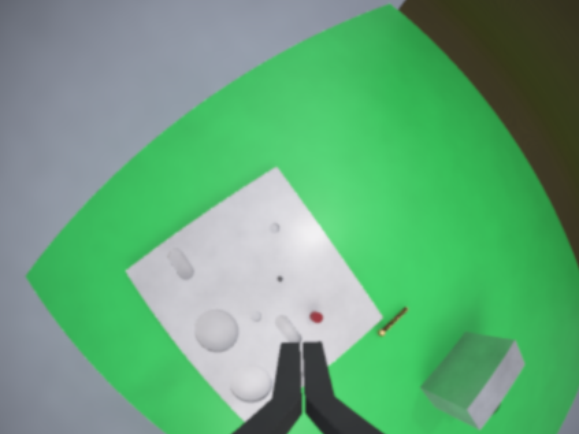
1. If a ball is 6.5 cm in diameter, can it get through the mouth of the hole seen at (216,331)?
No
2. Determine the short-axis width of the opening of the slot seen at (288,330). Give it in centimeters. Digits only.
1.3
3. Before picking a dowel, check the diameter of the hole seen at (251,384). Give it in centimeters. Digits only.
4.0
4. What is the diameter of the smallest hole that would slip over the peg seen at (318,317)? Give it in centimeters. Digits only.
1.0
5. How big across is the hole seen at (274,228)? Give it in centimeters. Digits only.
1.0
